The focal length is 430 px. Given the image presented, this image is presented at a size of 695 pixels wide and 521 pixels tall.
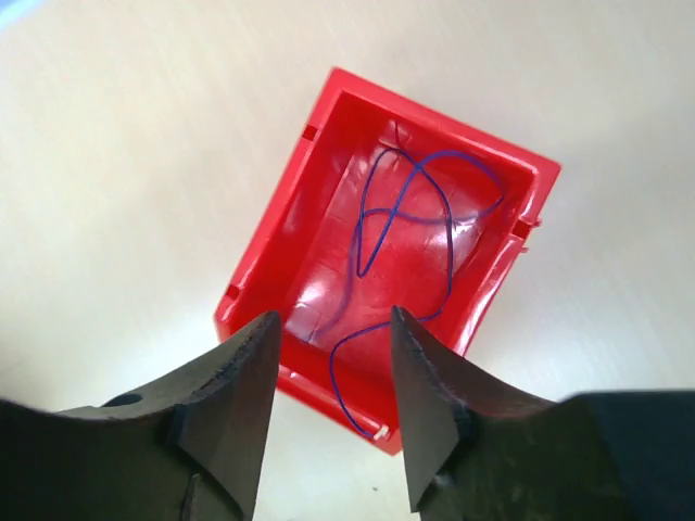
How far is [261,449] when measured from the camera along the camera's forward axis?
11.5 cm

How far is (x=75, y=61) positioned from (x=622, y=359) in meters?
0.44

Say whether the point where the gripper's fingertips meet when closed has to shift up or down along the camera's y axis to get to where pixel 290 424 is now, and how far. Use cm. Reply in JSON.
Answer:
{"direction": "down", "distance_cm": 9.3}

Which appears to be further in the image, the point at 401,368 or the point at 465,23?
the point at 465,23

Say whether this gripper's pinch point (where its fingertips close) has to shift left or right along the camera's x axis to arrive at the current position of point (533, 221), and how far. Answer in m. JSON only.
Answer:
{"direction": "right", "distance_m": 0.093}

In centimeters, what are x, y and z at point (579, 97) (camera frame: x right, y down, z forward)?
(14.7, -10.7, 27.2)

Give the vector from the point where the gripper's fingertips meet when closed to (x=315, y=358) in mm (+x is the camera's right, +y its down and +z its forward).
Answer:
(-17, 43, 132)

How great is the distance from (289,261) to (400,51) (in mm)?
160

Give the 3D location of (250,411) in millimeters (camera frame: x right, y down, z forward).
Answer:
(-24, 36, 103)

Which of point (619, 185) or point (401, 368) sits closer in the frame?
point (401, 368)

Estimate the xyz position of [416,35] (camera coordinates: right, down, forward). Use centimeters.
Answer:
(4.5, -15.3, 28.6)

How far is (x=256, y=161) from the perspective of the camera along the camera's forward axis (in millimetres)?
300

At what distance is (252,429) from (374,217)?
200 millimetres

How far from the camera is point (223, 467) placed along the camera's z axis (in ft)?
0.27

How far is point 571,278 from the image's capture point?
0.27 m

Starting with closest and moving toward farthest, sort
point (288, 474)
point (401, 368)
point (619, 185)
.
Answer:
point (401, 368), point (619, 185), point (288, 474)

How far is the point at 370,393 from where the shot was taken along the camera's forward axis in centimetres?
26.8

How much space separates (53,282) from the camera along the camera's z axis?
321mm

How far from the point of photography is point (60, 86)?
0.32m

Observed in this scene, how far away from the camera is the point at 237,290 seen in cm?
22.2

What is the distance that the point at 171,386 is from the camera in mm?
82

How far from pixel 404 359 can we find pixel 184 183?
0.820 ft

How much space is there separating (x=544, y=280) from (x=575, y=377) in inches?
2.54

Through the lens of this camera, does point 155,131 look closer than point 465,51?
No

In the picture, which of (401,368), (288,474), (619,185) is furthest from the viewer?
(288,474)

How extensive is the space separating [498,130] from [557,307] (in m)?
0.12

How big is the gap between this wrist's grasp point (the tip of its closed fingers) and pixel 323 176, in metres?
0.13
